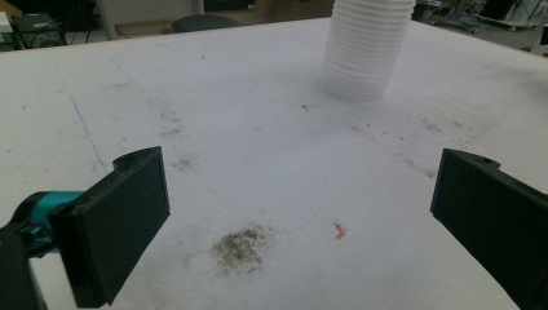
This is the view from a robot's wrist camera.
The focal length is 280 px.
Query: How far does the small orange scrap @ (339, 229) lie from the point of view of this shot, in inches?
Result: Approximately 6.1 inches
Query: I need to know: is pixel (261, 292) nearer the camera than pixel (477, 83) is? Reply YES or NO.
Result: YES
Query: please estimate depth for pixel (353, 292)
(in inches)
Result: Approximately 5.1 inches
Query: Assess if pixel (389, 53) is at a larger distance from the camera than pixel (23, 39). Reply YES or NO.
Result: NO
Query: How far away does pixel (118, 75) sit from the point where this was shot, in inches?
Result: Approximately 11.0 inches
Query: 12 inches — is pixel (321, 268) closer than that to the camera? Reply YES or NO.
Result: YES
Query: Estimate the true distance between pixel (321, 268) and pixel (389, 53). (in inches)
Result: Approximately 8.2 inches
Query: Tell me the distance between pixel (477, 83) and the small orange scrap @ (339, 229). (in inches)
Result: Approximately 13.1 inches
